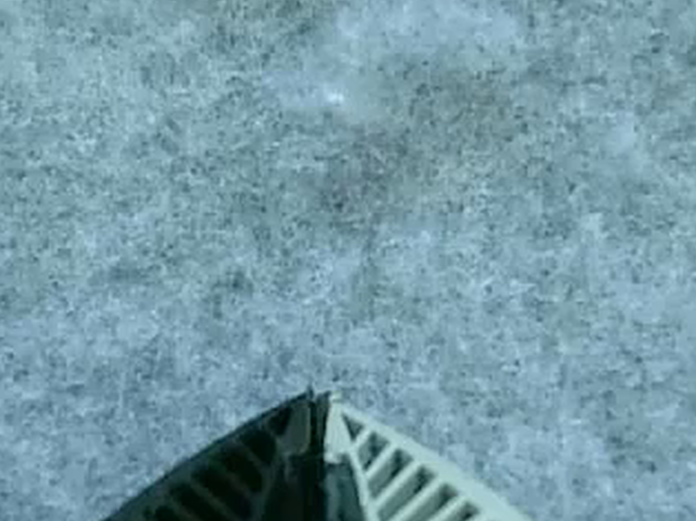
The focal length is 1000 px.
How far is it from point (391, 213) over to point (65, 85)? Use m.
About 0.050 m
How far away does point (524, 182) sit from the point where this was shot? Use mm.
About 134 mm
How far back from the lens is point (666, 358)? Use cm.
About 12.9 cm
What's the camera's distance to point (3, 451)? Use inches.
About 5.5 in
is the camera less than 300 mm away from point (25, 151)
Yep
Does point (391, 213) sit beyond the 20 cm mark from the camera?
Nope
